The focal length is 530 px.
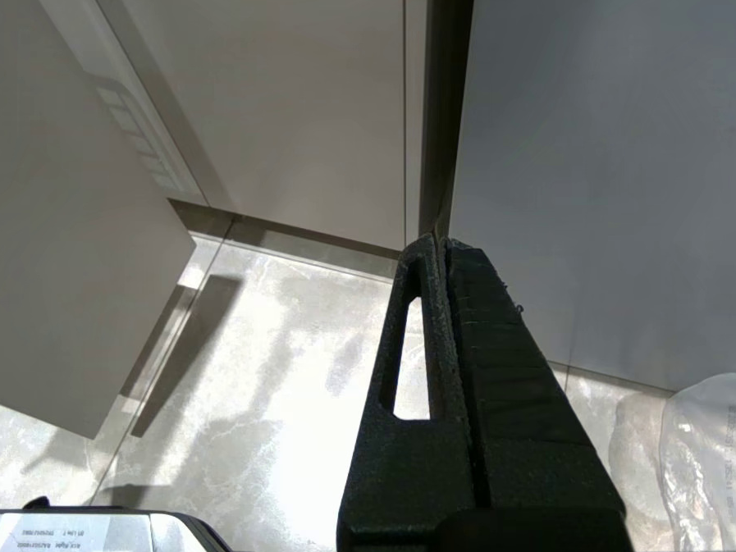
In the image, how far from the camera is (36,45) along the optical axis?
1.547 ft

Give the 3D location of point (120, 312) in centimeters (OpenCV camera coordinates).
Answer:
(-30.7, 4.5, 67.5)

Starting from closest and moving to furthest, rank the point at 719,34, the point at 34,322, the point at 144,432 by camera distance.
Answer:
the point at 719,34 < the point at 34,322 < the point at 144,432

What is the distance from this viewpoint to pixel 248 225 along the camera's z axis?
937 mm

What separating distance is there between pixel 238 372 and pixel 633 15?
0.700 meters

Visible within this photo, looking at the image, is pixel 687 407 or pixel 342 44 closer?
pixel 342 44

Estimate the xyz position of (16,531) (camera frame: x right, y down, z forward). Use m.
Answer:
(-0.333, 0.243, 0.519)

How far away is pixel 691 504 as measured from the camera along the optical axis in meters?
0.637

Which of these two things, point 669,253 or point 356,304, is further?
point 356,304

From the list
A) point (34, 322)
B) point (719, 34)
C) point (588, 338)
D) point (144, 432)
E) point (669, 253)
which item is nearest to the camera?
point (719, 34)

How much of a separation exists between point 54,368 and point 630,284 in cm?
61.8

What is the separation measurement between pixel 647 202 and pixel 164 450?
70.8cm

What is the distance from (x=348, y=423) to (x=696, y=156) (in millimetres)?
582

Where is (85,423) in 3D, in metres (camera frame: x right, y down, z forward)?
(-0.342, 0.180, 0.662)

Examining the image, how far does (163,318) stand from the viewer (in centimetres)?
86.6

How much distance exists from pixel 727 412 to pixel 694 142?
421 mm

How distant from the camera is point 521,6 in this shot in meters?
0.321

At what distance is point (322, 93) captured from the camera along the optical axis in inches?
21.49

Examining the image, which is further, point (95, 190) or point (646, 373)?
point (646, 373)

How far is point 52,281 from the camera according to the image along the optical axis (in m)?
0.555

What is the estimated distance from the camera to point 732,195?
386 millimetres

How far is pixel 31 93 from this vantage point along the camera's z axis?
477 mm

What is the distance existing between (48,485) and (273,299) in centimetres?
40.8
